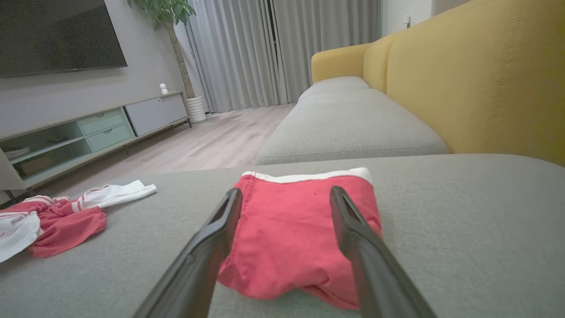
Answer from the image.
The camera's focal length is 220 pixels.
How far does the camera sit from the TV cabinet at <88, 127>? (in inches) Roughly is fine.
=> approx. 70 in
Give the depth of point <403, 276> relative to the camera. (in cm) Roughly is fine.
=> approx. 6 cm
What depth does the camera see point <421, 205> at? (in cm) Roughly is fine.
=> approx. 27 cm
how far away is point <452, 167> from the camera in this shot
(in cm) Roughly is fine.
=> approx. 36 cm
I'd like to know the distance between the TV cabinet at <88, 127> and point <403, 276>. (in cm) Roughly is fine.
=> approx. 244 cm
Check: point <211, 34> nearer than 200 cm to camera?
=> no
